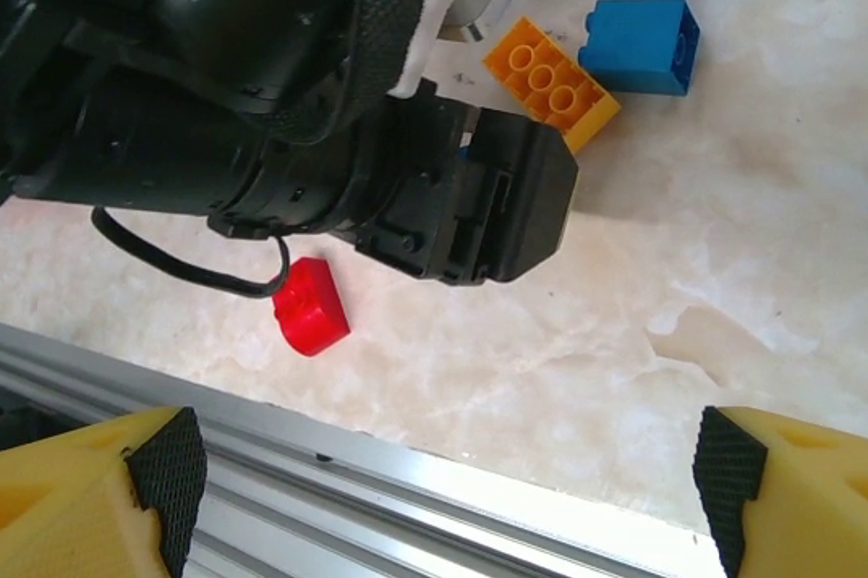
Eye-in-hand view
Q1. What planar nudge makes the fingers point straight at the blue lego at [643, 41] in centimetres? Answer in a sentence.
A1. Adjust 8.2 cm right and 1.6 cm up.

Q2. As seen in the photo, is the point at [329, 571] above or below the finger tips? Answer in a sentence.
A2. In the photo, the point at [329, 571] is below the finger tips.

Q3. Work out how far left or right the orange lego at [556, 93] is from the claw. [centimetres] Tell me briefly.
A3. Best guess: 5.0 cm right.

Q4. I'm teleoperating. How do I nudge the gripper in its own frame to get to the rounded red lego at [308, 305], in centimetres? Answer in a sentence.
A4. Shift 7.6 cm left, 13.4 cm down and 22.2 cm forward.

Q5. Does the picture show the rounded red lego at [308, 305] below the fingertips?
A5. No.

